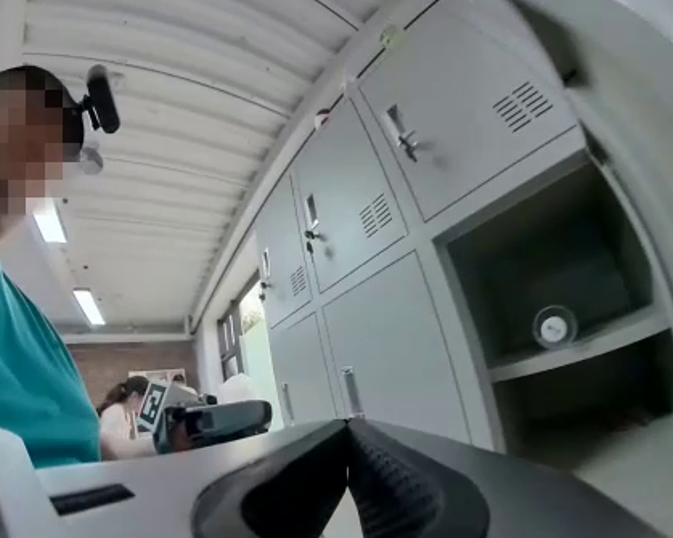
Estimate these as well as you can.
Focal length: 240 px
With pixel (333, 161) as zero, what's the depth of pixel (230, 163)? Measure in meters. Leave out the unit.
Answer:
1.25
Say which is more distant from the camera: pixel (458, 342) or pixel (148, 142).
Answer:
pixel (148, 142)
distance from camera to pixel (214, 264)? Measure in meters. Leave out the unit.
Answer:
2.86
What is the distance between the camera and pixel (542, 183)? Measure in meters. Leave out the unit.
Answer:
0.25
